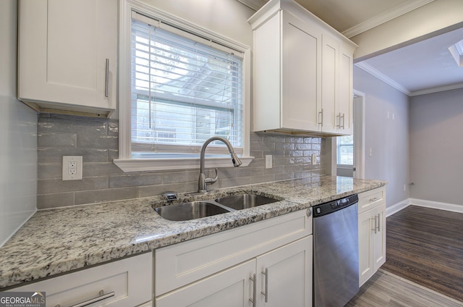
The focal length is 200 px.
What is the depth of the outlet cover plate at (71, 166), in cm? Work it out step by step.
Opposite edges: (72, 155), (72, 180)
True size ≈ 13.0 cm
Size in pixels = 180 - 155 = 25 px
Depth = focal length * true size / size in pixels = 200 * 13.0 / 25 = 104.0 cm
